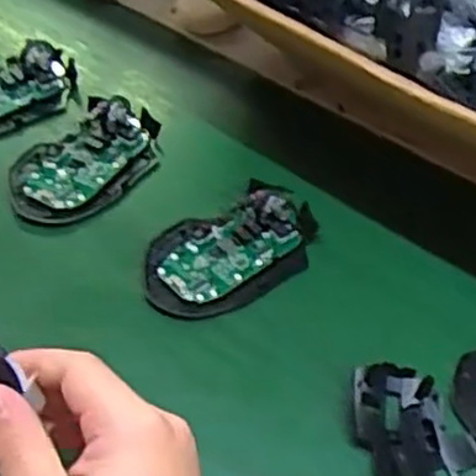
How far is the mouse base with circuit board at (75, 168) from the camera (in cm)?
59.6
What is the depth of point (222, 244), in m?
0.529
